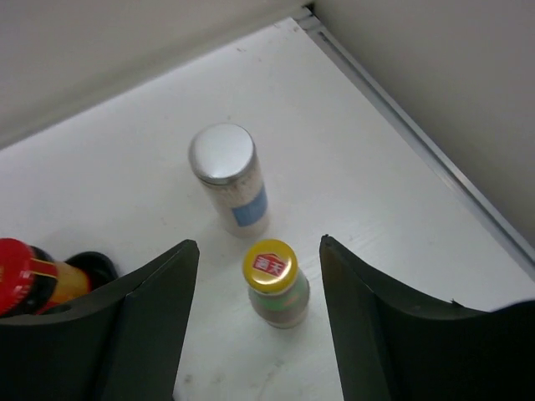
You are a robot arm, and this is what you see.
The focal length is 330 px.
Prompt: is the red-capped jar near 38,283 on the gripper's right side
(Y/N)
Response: N

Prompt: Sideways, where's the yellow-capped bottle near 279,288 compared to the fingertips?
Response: right 1.1 cm

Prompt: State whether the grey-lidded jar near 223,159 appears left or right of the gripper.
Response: left

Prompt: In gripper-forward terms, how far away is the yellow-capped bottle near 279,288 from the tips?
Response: about 0.6 cm

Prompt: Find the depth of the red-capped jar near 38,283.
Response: about 27.6 cm

